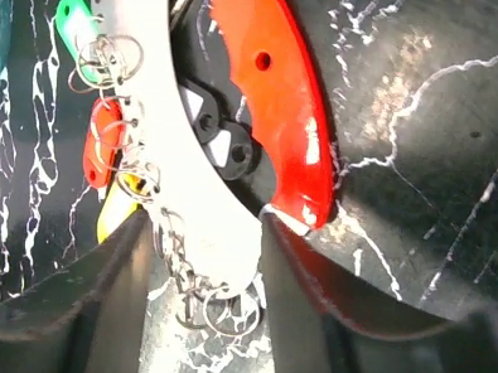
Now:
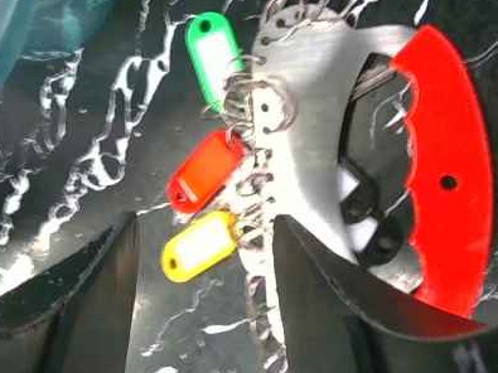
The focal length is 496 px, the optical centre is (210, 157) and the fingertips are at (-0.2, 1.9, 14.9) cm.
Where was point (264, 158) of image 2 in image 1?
[125, 107]
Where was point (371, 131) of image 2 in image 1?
[201, 43]
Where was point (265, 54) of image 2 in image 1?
[100, 11]
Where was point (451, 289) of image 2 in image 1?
[302, 172]
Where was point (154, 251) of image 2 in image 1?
[91, 231]
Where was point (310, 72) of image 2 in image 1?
[134, 10]
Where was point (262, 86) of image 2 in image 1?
[106, 40]
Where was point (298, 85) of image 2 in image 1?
[130, 26]
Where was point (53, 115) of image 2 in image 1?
[6, 140]
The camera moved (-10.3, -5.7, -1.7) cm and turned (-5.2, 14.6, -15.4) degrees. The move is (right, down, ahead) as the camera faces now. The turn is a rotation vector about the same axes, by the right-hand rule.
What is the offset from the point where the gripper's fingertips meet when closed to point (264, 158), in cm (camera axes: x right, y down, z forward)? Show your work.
Match in image 1: (125, 107)
Lens distortion: small
Without the rotation = (125, 107) rotated by (5.2, -14.6, 15.4) degrees = (10, 15)
Disparity in x = 10 - 264 = -254 px
Pixels from centre = 10 - 210 = -200 px
Depth = (focal length × move right - pixels from centre × move ahead) / disparity = (496 × (-10.3) - (-200) × (-1.7)) / (-254) = (-5108.8 - 340) / (-254) = -5448.8 / (-254) = 21.5 cm
Right of the camera = (x - centre x) × depth / focal length = (264 - 210) × 21.5 / 496 = 2.3 cm
Down from the camera = (y - centre y) × depth / focal length = (158 - 157) × 21.5 / 496 = 0.0 cm
From the fingertips = (right, down, depth) - fingertips = (2.3, 0.0, 21.5) - (-0.2, 1.9, 14.9) = (2.5, -1.9, 6.6) cm
Would the fingertips close on that exact spot? no
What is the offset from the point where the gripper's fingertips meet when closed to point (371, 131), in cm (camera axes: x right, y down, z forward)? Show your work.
Match in image 1: (201, 43)
Lens distortion: small
Without the rotation = (201, 43) rotated by (5.2, -14.6, 15.4) degrees = (110, -25)
Disparity in x = 110 - 371 = -261 px
Pixels from centre = 110 - 210 = -100 px
Depth = (focal length × move right - pixels from centre × move ahead) / disparity = (496 × (-10.3) - (-100) × (-1.7)) / (-261) = (-5108.8 - 170) / (-261) = -5278.8 / (-261) = 20.2 cm
Right of the camera = (x - centre x) × depth / focal length = (371 - 210) × 20.2 / 496 = 6.6 cm
Down from the camera = (y - centre y) × depth / focal length = (131 - 157) × 20.2 / 496 = -1.1 cm
From the fingertips = (right, down, depth) - fingertips = (6.6, -1.1, 20.2) - (-0.2, 1.9, 14.9) = (6.8, -3.0, 5.3) cm
Would the fingertips close on that exact spot? no
